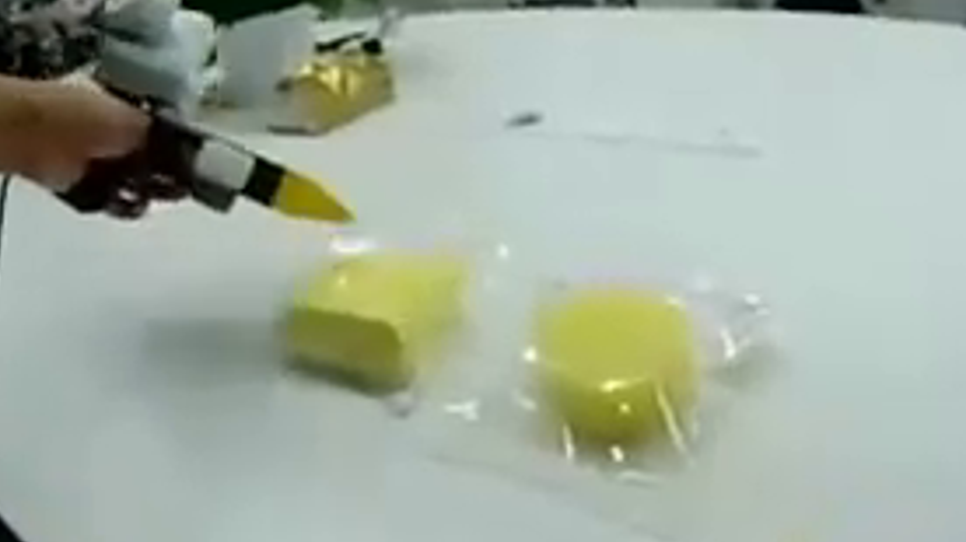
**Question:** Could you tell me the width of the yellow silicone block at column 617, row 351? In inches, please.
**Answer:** 2.9

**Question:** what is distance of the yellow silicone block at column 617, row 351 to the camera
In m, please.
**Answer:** 0.326

